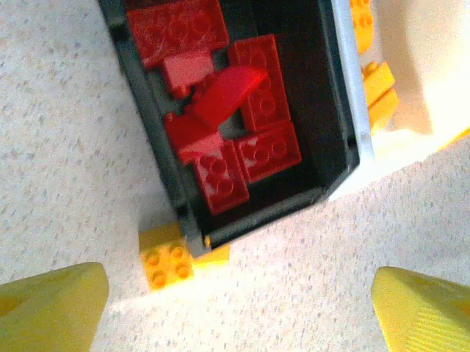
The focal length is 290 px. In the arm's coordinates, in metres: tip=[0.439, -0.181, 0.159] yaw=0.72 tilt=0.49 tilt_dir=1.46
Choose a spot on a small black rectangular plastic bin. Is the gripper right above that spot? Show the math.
Small black rectangular plastic bin: at (167, 160)
Where the gripper would land: (194, 221)
Error right in the picture: about -0.012 m
Error up in the picture: about 0.033 m
Picture right, in the arm's axes = (cos(yaw), sin(yaw)) = (cos(0.72), sin(0.72)) = (0.752, 0.659)
Picture up, in the arm's axes = (-sin(yaw), cos(yaw)) = (-0.659, 0.752)
Move = error right * picture right + error up * picture up = -0.012 * (0.752, 0.659) + 0.033 * (-0.659, 0.752) = (-0.031, 0.017) m
Target = tip + move = (0.439, -0.181) + (-0.031, 0.017) = (0.408, -0.164) m
Length of the move = sqrt((-0.031)^2 + 0.017^2) = 0.035 m
Lined up (within 0.02 m)? 0.035 >= 0.02, so no
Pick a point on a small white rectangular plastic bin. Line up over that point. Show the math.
Small white rectangular plastic bin: at (354, 95)
Where the gripper would land: (194, 221)
Error right in the picture: about 0.100 m
Error up in the picture: about 0.070 m
Picture right, in the arm's axes = (cos(yaw), sin(yaw)) = (cos(0.72), sin(0.72)) = (0.752, 0.659)
Picture up, in the arm's axes = (-sin(yaw), cos(yaw)) = (-0.659, 0.752)
Move = error right * picture right + error up * picture up = 0.100 * (0.752, 0.659) + 0.070 * (-0.659, 0.752) = (0.029, 0.119) m
Target = tip + move = (0.439, -0.181) + (0.029, 0.119) = (0.468, -0.062) m
Length of the move = sqrt(0.029^2 + 0.119^2) = 0.122 m
Lined up to begin with (within 0.02 m)? 0.122 >= 0.02, so no
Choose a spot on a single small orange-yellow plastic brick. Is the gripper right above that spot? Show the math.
Single small orange-yellow plastic brick: at (167, 257)
Where the gripper would land: (194, 221)
Error right in the picture: about -0.010 m
Error up in the picture: about -0.038 m
Picture right, in the arm's axes = (cos(yaw), sin(yaw)) = (cos(0.72), sin(0.72)) = (0.752, 0.659)
Picture up, in the arm's axes = (-sin(yaw), cos(yaw)) = (-0.659, 0.752)
Move = error right * picture right + error up * picture up = -0.010 * (0.752, 0.659) + (-0.038) * (-0.659, 0.752) = (0.018, -0.035) m
Target = tip + move = (0.439, -0.181) + (0.018, -0.035) = (0.457, -0.216) m
Length of the move = sqrt(0.018^2 + (-0.035)^2) = 0.039 m
Lined up (within 0.02 m)? 0.039 >= 0.02, so no
